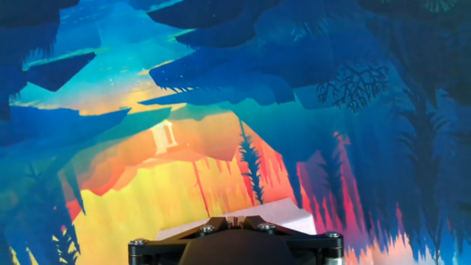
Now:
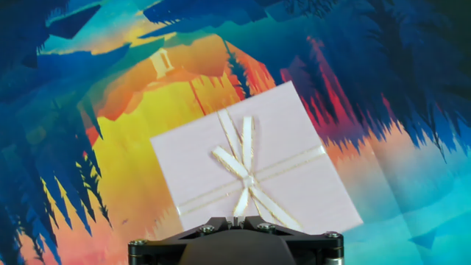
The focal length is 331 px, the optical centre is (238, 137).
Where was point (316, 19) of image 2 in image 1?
[349, 112]
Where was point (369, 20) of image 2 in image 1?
[405, 122]
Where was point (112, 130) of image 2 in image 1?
[97, 206]
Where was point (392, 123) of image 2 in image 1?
[399, 235]
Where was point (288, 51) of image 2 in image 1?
[310, 144]
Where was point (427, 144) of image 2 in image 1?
[427, 260]
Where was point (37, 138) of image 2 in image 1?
[8, 203]
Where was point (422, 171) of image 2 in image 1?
out of view
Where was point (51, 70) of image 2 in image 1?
[28, 127]
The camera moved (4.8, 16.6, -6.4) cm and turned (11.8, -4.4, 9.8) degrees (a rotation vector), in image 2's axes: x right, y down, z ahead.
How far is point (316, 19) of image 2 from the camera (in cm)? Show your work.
In image 1: (349, 112)
Lens distortion: small
Without the rotation = (349, 112) rotated by (-11.8, 4.4, -9.8) degrees = (378, 159)
Disparity in y = 159 − 19 = 140 px
Pixels from centre = 159 − 137 = 22 px
Depth = (focal length × move down − pixels from centre × move ahead) / disparity = (331 × 16.6 − 22 × (-6.4)) / 140 = (5494.6 − (-140.8)) / 140 = 5635.4 / 140 = 40.3 cm
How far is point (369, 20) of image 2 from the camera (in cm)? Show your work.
In image 1: (405, 122)
Lens distortion: small
Without the rotation = (405, 122) rotated by (-11.8, 4.4, -9.8) degrees = (439, 159)
Disparity in y = 159 − 20 = 139 px
Pixels from centre = 159 − 137 = 22 px
Depth = (focal length × move down − pixels from centre × move ahead) / disparity = (331 × 16.6 − 22 × (-6.4)) / 139 = (5494.6 − (-140.8)) / 139 = 5635.4 / 139 = 40.5 cm
